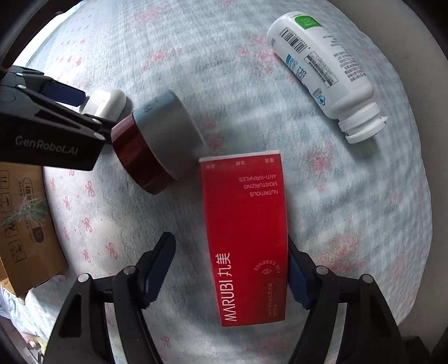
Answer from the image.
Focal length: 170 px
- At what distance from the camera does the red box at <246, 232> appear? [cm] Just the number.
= 8.4
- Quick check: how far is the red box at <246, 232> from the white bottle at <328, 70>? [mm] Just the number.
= 114
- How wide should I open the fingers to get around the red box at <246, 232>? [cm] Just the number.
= 4.1
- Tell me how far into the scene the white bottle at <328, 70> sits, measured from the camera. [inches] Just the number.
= 2.9
